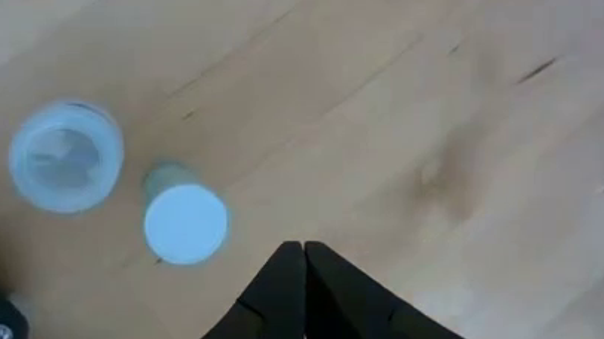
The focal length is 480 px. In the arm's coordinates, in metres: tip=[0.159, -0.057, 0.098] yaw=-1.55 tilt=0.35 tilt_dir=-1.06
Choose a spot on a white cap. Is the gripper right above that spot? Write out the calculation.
White cap: at (185, 214)
Where the gripper would land: (235, 214)
Gap right in the picture ≈ -0.016 m
Gap up in the picture ≈ 0.000 m
Picture right, in the arm's axes = (cos(yaw), sin(yaw)) = (cos(-1.55), sin(-1.55)) = (0.021, -1.000)
Picture up, in the arm's axes = (-sin(yaw), cos(yaw)) = (1.000, 0.021)
Move = gap right × picture right + gap up × picture up = -0.016 × (0.021, -1.000) + 0.000 × (1.000, 0.021) = (0.000, 0.016) m
Target = tip + move = (0.159, -0.057) + (0.000, 0.016) = (0.159, -0.041) m
Length of the move = √(0.000² + 0.016²) = 0.016 m
Lined up (within 0.02 m)? 0.016 < 0.02, so yes
